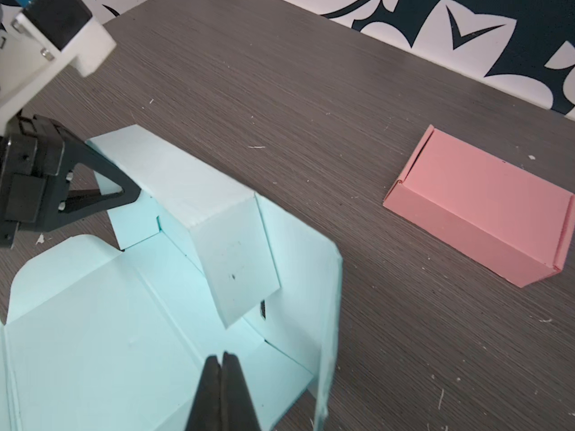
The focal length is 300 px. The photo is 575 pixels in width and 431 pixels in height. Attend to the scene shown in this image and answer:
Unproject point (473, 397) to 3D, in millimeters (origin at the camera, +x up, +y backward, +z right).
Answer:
(-144, -304, 152)

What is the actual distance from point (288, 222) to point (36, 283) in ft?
0.739

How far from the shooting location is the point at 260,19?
1.919 ft

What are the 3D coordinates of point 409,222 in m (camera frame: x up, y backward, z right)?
(-0.006, -0.386, 0.135)

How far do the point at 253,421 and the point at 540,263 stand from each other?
35.2 centimetres

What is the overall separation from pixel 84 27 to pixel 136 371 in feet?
0.681

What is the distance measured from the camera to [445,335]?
327mm

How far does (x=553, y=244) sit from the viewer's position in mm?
341

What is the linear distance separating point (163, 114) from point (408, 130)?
0.358 meters

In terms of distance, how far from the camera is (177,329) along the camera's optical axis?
214mm

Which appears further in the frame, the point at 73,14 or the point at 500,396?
the point at 500,396

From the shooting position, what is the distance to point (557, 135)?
49.4 centimetres

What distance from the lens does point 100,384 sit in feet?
0.603

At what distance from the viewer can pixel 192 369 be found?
0.639ft

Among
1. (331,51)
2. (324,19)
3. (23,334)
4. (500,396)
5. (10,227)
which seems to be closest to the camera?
(10,227)

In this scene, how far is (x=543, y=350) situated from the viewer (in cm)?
33.5

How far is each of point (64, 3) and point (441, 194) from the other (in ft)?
1.195

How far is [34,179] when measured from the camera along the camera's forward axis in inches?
5.71

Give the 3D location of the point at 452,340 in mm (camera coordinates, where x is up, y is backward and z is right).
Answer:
(-107, -326, 147)

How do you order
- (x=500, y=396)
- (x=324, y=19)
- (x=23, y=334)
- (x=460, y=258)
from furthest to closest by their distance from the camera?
(x=324, y=19) > (x=460, y=258) > (x=500, y=396) > (x=23, y=334)

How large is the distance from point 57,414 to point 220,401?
0.174 meters

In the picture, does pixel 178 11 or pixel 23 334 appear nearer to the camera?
pixel 23 334

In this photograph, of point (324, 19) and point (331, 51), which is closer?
point (331, 51)
